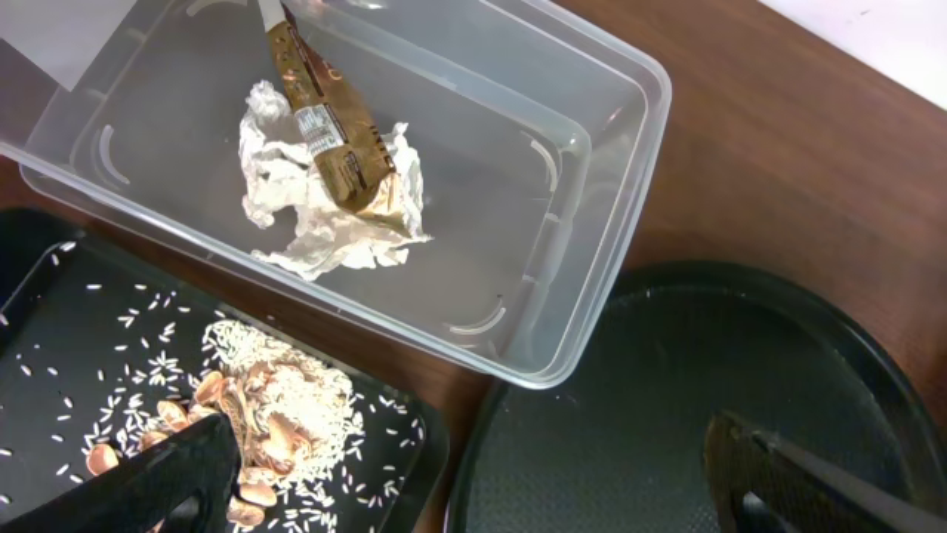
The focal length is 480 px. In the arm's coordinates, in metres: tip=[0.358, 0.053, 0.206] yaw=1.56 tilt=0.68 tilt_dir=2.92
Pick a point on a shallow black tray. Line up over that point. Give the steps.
Shallow black tray: pixel (61, 282)
Spot straight below the gripper: (414, 390)
Error right in the image ~ -0.206 m
Error up in the image ~ 0.060 m
Image right, in the arm's axes = (cos(yaw), sin(yaw)) = (cos(1.56), sin(1.56)) = (0.011, 1.000)
Image up, in the arm's axes = (-sin(yaw), cos(yaw)) = (-1.000, 0.011)
Move = error right * image right + error up * image up = -0.206 * (0.011, 1.000) + 0.060 * (-1.000, 0.011) = (-0.062, -0.205) m
Target = tip + move = (0.358, 0.053) + (-0.062, -0.205) = (0.296, -0.152) m
Distance to move = sqrt((-0.062)**2 + (-0.205)**2) = 0.214 m
Lined up before the move (within 0.02 m)? 0.214 >= 0.02, so no
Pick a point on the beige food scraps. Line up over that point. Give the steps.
Beige food scraps: pixel (281, 415)
Spot straight below the gripper: (414, 390)
Error right in the image ~ -0.077 m
Error up in the image ~ -0.014 m
Image right, in the arm's axes = (cos(yaw), sin(yaw)) = (cos(1.56), sin(1.56)) = (0.011, 1.000)
Image up, in the arm's axes = (-sin(yaw), cos(yaw)) = (-1.000, 0.011)
Move = error right * image right + error up * image up = -0.077 * (0.011, 1.000) + (-0.014) * (-1.000, 0.011) = (0.013, -0.077) m
Target = tip + move = (0.358, 0.053) + (0.013, -0.077) = (0.371, -0.024) m
Distance to move = sqrt(0.013**2 + (-0.077)**2) = 0.078 m
Lined up before the move (within 0.02 m)? 0.078 >= 0.02, so no
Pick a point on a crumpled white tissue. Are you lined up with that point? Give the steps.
Crumpled white tissue: pixel (320, 222)
Spot straight below the gripper: (414, 390)
Error right in the image ~ -0.058 m
Error up in the image ~ 0.092 m
Image right, in the arm's axes = (cos(yaw), sin(yaw)) = (cos(1.56), sin(1.56)) = (0.011, 1.000)
Image up, in the arm's axes = (-sin(yaw), cos(yaw)) = (-1.000, 0.011)
Move = error right * image right + error up * image up = -0.058 * (0.011, 1.000) + 0.092 * (-1.000, 0.011) = (-0.093, -0.057) m
Target = tip + move = (0.358, 0.053) + (-0.093, -0.057) = (0.265, -0.004) m
Distance to move = sqrt((-0.093)**2 + (-0.057)**2) = 0.109 m
Lined up (within 0.02 m)? 0.109 >= 0.02, so no
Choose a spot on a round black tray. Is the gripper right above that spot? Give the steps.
Round black tray: pixel (710, 369)
Spot straight below the gripper: (414, 390)
Error right in the image ~ 0.210 m
Error up in the image ~ 0.015 m
Image right, in the arm's axes = (cos(yaw), sin(yaw)) = (cos(1.56), sin(1.56)) = (0.011, 1.000)
Image up, in the arm's axes = (-sin(yaw), cos(yaw)) = (-1.000, 0.011)
Move = error right * image right + error up * image up = 0.210 * (0.011, 1.000) + 0.015 * (-1.000, 0.011) = (-0.013, 0.210) m
Target = tip + move = (0.358, 0.053) + (-0.013, 0.210) = (0.345, 0.263) m
Distance to move = sqrt((-0.013)**2 + 0.210**2) = 0.210 m
Lined up (within 0.02 m)? 0.210 >= 0.02, so no
